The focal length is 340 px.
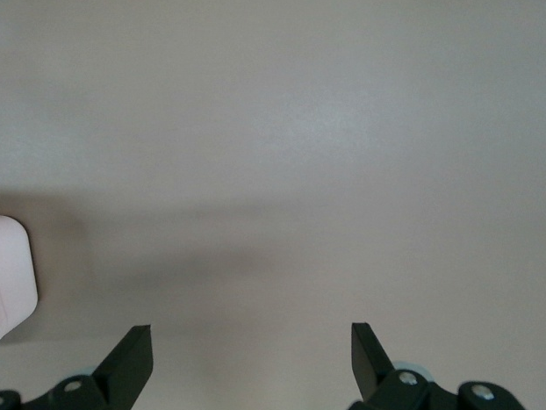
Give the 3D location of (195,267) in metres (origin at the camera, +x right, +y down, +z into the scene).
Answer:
(-0.141, 0.113, 0.616)

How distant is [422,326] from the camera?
2.055 ft

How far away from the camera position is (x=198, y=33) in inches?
22.23

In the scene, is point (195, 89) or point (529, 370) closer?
point (195, 89)

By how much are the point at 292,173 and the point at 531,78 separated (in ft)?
1.419

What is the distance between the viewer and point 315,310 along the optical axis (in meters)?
0.625

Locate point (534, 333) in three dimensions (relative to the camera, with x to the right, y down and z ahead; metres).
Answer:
(0.488, 0.240, 0.626)

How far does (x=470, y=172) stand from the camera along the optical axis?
0.589 m

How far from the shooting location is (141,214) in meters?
0.604

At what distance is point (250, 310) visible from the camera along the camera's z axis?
62.6cm

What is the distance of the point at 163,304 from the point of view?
625 millimetres

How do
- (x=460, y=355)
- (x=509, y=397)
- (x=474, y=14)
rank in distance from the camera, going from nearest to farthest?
(x=509, y=397), (x=474, y=14), (x=460, y=355)

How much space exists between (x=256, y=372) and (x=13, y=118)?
2.070ft

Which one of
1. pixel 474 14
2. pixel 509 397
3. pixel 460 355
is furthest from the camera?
pixel 460 355

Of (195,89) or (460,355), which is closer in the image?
(195,89)

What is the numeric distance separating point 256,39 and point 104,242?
44.4cm

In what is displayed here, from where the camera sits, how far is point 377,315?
2.049 ft

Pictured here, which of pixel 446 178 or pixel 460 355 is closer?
pixel 446 178

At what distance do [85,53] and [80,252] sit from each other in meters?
0.345

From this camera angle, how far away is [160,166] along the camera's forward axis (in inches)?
23.36

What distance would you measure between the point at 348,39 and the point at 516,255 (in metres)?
0.484

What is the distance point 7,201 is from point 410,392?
28.47 inches

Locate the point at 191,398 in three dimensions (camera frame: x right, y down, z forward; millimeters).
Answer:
(-157, 373, 649)
